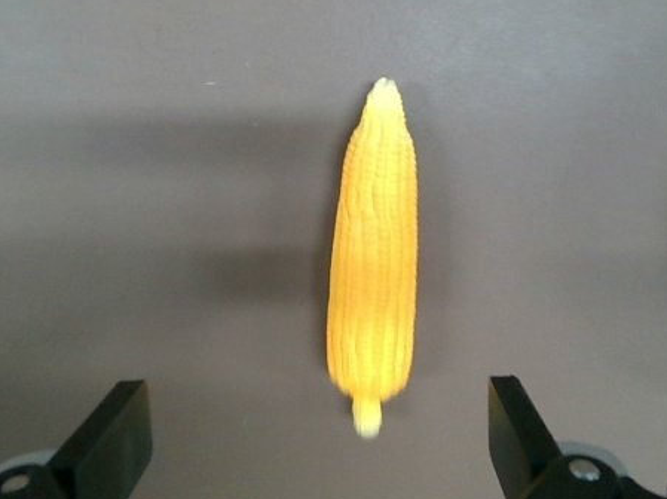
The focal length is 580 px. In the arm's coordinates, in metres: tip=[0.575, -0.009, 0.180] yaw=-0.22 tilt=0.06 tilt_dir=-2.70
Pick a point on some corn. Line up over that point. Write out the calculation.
Corn: at (373, 282)
Going straight down, the gripper lands at: (347, 251)
Gap right in the image: about 0.014 m
Gap up in the image: about -0.016 m
Image right, in the arm's axes = (cos(yaw), sin(yaw)) = (cos(-0.22), sin(-0.22)) = (0.976, -0.218)
Image up, in the arm's axes = (-sin(yaw), cos(yaw)) = (0.218, 0.976)
Move = gap right * image right + gap up * image up = 0.014 * (0.976, -0.218) + (-0.016) * (0.218, 0.976) = (0.010, -0.019) m
New position = tip + move = (0.575, -0.009) + (0.010, -0.019) = (0.585, -0.028) m
Distance to move = sqrt(0.010^2 + (-0.019)^2) = 0.021 m
Lined up before the move (within 0.02 m)? 0.021 >= 0.02, so no
